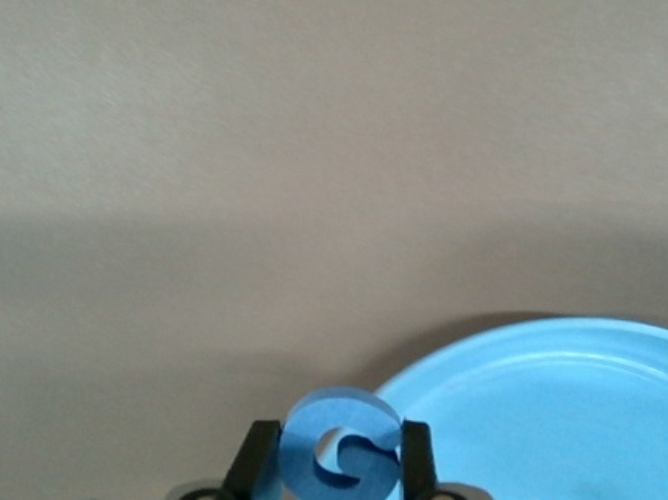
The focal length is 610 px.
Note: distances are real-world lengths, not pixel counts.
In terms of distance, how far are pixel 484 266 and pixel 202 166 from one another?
0.109 metres

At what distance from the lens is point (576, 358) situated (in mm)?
204

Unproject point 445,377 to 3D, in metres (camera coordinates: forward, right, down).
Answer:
(0.206, 0.038, 0.044)

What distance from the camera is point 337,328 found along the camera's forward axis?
0.227 meters

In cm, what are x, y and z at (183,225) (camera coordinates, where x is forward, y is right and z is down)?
(23.0, -5.5, -0.9)

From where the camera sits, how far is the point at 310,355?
229 millimetres

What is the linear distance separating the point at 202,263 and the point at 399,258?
7.3 cm

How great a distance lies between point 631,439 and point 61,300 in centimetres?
21.8

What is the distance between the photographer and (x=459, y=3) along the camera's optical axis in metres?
0.209

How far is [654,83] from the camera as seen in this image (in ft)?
0.667

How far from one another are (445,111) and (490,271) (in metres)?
0.060

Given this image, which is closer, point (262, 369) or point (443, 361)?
point (443, 361)

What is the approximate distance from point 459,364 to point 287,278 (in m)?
0.070

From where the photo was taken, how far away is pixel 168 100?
22.5 centimetres

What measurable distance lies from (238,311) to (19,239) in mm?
88

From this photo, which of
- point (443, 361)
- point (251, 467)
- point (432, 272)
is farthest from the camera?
point (432, 272)

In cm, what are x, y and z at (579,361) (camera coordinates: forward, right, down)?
(20.5, 8.5, 3.9)

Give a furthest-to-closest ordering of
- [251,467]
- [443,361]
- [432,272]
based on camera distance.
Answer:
[432,272], [443,361], [251,467]

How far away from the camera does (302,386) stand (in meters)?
0.231

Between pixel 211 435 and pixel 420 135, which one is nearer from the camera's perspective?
pixel 420 135

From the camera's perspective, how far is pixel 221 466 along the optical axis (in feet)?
0.783

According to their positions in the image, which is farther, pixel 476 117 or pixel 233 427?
pixel 233 427

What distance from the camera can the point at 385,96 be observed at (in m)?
0.215
